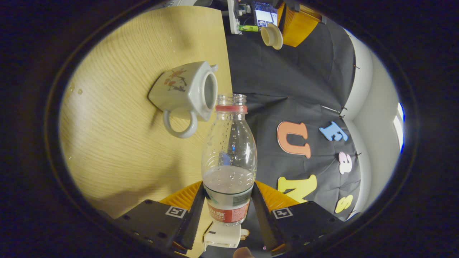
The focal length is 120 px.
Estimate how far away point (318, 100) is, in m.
0.719
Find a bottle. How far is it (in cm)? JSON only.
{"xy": [228, 162], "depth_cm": 9.9}
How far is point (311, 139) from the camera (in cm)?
67.1
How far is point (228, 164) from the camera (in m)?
0.099
